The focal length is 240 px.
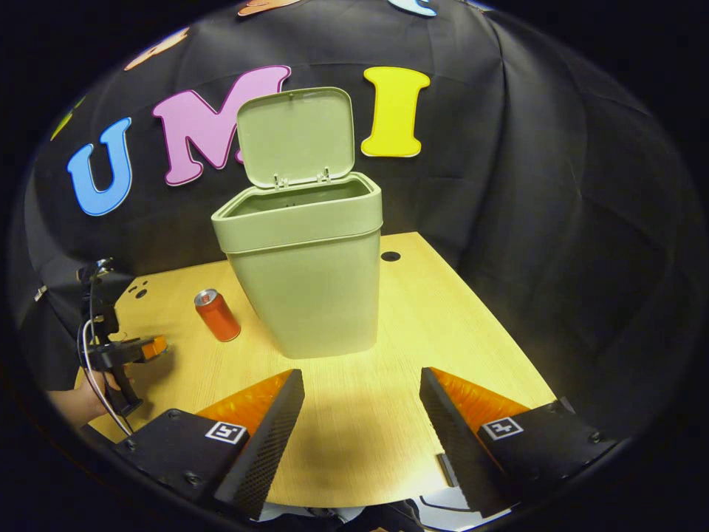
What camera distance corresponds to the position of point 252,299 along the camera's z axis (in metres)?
0.29

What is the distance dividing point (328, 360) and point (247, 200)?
1.091 feet

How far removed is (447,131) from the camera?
0.48 meters

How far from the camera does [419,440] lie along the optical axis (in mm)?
230

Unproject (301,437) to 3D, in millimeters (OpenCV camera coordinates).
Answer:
(-77, 276, 245)

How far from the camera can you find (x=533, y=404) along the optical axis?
22.5cm

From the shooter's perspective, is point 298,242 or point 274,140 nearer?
point 298,242

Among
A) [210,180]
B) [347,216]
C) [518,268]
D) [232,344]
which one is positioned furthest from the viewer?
[518,268]

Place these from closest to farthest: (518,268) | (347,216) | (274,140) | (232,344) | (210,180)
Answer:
(347,216) < (274,140) < (232,344) < (210,180) < (518,268)

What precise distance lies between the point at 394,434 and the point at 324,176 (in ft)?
1.55

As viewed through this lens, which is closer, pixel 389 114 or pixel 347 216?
pixel 347 216

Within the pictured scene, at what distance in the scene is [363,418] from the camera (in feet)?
0.89

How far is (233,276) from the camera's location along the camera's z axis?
0.62 m

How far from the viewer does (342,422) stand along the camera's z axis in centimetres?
26.9

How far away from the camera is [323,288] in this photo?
29.0 cm

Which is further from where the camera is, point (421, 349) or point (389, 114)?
point (389, 114)

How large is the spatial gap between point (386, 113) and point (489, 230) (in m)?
0.48

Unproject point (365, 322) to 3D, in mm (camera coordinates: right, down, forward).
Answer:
(17, 95, 342)

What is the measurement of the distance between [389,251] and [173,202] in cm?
63.2

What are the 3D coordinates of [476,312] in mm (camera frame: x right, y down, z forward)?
(247, 104, 425)

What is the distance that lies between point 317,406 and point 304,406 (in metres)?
0.02

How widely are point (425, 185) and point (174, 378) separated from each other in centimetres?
81.0

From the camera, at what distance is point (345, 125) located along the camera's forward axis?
0.33 meters
